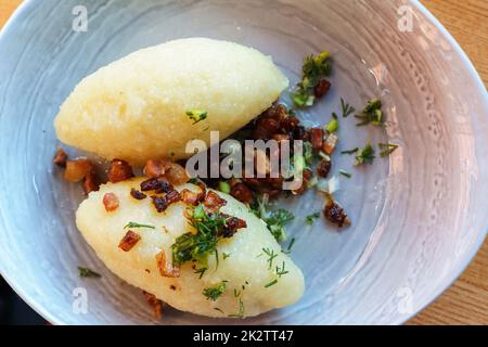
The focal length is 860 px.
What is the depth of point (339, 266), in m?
0.45
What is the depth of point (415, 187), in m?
0.45
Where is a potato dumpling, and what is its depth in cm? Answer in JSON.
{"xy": [165, 99], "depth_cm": 41.2}
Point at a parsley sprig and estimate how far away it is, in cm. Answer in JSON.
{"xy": [200, 238], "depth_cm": 40.2}
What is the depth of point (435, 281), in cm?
42.9
